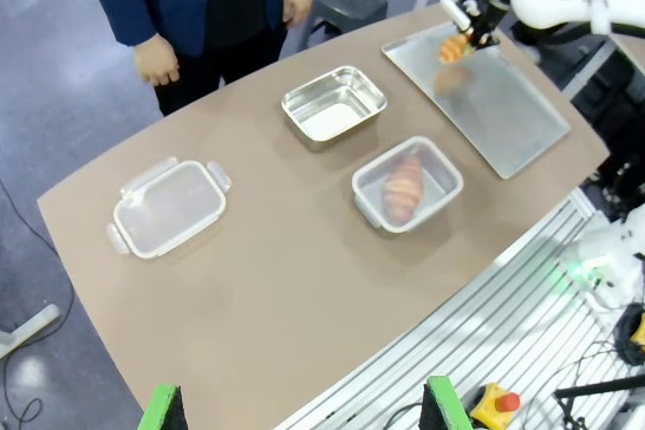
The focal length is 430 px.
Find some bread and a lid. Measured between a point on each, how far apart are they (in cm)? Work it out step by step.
Bread: at (404, 187), depth ≈ 73.8 cm
Lid: at (176, 199), depth ≈ 73.4 cm
Offset across the image ≈ 40.6 cm
Depth offset = 73.8 - 73.4 = 0.4 cm
Total distance = sqrt(offset across the image^2 + depth offset^2) = sqrt(40.6^2 + 0.4^2) = 40.6 cm
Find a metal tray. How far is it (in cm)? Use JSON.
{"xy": [509, 122], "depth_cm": 85.9}
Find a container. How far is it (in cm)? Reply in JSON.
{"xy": [331, 106], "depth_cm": 82.9}
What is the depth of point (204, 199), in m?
0.737
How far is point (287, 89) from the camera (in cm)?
82.8
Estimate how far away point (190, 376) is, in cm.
65.9
